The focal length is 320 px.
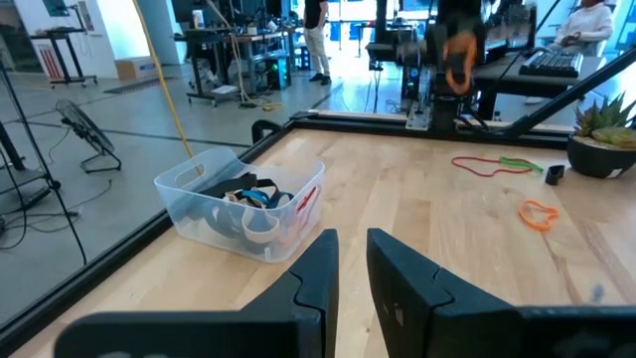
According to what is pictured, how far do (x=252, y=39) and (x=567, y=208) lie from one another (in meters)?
4.508

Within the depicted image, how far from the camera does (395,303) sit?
7.8 centimetres

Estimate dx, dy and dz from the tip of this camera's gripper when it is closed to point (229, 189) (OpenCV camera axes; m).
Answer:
(-0.128, -0.009, 0.305)

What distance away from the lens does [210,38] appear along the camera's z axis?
4.030 m

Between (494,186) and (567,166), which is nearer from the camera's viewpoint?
(494,186)

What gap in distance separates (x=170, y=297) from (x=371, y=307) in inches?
8.23

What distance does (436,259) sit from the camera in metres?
0.380

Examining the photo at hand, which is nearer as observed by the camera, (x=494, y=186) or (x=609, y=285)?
(x=609, y=285)

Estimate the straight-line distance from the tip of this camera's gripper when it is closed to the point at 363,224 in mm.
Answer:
343

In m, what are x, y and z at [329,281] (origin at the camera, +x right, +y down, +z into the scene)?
(0.002, 0.021, 0.069)

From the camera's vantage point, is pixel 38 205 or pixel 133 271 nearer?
pixel 133 271

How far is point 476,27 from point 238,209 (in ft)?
1.213

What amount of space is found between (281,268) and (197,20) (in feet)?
14.857

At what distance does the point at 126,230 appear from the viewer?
1.868 metres

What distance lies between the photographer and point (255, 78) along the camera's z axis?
4747 mm

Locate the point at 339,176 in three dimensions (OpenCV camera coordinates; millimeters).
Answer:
(34, -10, 580)

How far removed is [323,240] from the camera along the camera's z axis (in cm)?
9.5

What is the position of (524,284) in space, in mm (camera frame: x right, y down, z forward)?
(216, 109, 338)

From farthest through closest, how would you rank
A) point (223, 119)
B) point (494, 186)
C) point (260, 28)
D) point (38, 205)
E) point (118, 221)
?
1. point (260, 28)
2. point (223, 119)
3. point (38, 205)
4. point (118, 221)
5. point (494, 186)

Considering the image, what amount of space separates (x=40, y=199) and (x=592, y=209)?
292.9cm

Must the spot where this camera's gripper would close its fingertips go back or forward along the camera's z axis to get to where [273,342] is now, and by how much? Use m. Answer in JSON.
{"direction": "back", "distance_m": 0.075}

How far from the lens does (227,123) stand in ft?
12.013

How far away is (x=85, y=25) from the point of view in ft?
16.211

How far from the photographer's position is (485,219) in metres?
0.448

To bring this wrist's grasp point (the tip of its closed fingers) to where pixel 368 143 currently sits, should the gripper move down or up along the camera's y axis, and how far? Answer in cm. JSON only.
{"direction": "up", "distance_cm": 10.5}

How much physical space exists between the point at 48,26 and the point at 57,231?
4760 millimetres

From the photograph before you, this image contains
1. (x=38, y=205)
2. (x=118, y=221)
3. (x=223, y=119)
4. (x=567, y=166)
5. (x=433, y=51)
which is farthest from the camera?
(x=223, y=119)
